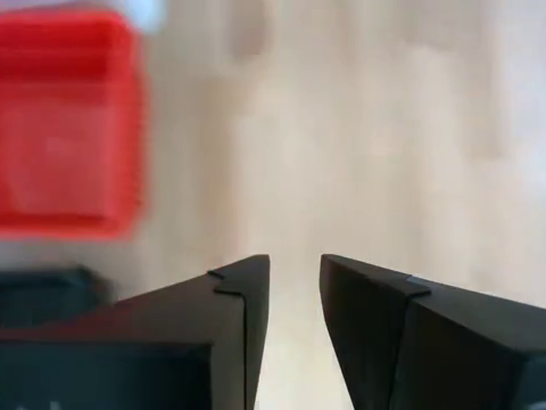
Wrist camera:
How far does the camera sit from the red basket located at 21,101?
A. 104.8 centimetres B. 40.3 centimetres C. 168.9 centimetres D. 65.0 centimetres

B

What is the up/down distance the TCP must travel in the tool frame to align with the red basket?
A. 3.0 centimetres up B. 3.0 centimetres down

A

Looking at the image, how far left or right of the fingertips is the red basket?
A. 27.9 centimetres to the left B. 27.9 centimetres to the right

A

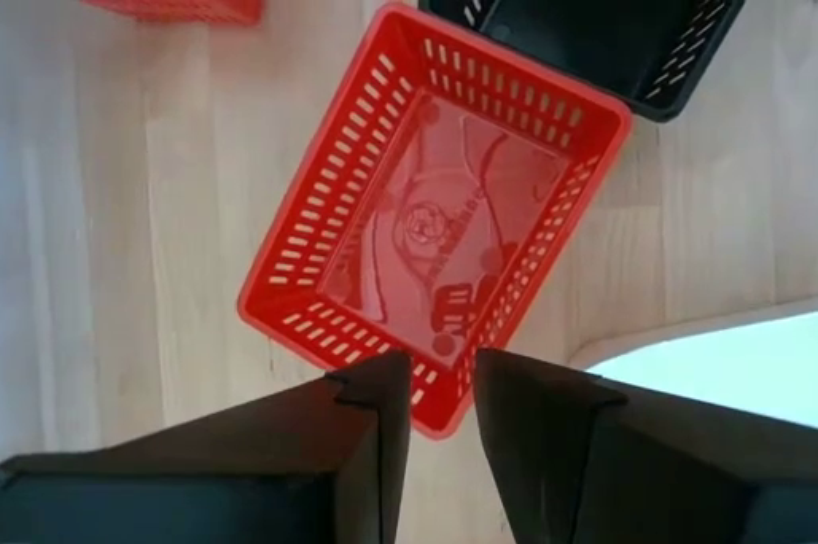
How far does the camera sit from the black basket located at 634,46?
A. 15.3 centimetres B. 46.4 centimetres C. 26.7 centimetres

C

What is the up/down distance the TCP must travel in the tool frame to align with the red basket located at 468,142?
A. 3.7 centimetres up B. 3.7 centimetres down

A

Looking at the image, how far left or right of the fingertips is the red basket located at 468,142?
A. 3.1 centimetres to the right B. 3.1 centimetres to the left

A

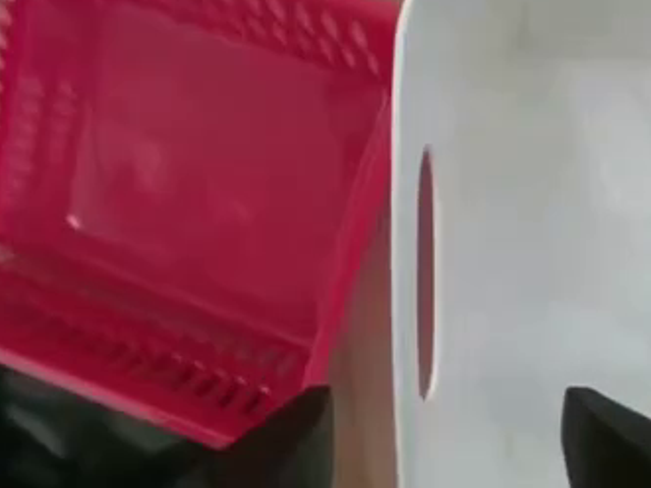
How far does the camera sit from the red basket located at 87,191?
A. 22.2 centimetres B. 40.2 centimetres C. 132.4 centimetres D. 73.0 centimetres

A

What is the up/down distance the TCP must travel in the tool frame to align with the red basket?

1.7 centimetres up.

Looking at the image, how far left or right of the fingertips is the red basket?
A. 11.7 centimetres to the left B. 11.7 centimetres to the right

A

